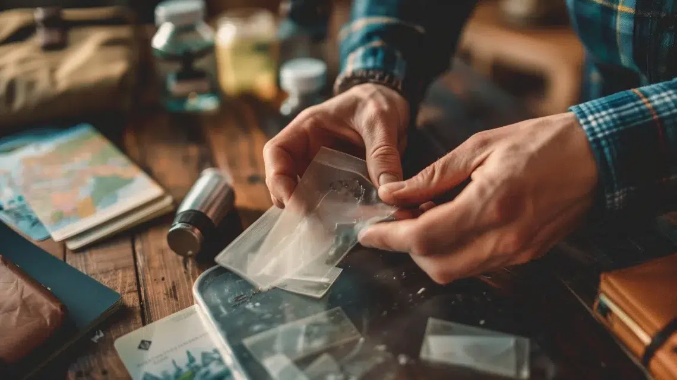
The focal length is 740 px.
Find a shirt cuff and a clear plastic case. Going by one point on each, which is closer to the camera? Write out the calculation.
Shirt cuff: at (372, 68), depth ~ 79.8 cm
Clear plastic case: at (309, 229), depth ~ 64.8 cm
Compare the depths: 64.8 < 79.8
Closer: clear plastic case
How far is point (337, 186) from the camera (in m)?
0.67
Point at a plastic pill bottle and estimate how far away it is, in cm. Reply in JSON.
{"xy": [302, 85], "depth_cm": 87.1}
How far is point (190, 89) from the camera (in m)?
0.92
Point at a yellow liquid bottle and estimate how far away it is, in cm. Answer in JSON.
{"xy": [247, 53], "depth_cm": 97.1}
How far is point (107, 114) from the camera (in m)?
0.89
